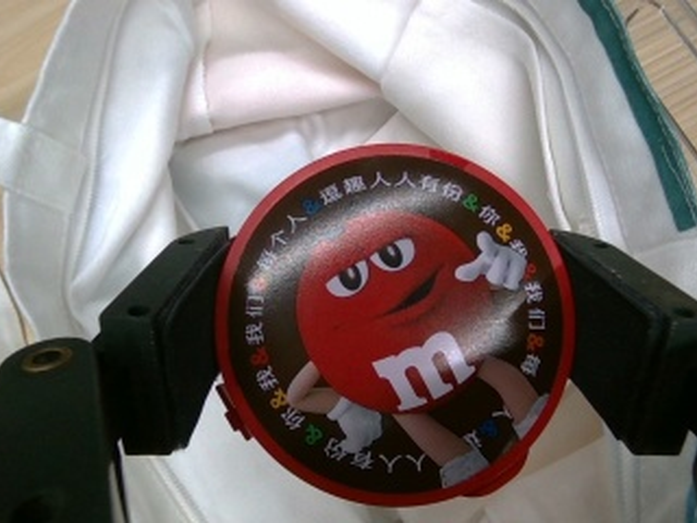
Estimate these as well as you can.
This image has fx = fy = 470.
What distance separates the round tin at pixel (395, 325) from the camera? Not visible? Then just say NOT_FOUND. 8.4 centimeters.
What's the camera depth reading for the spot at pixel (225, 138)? 24.8 centimeters.
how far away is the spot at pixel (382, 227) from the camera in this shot 8.7 centimeters.
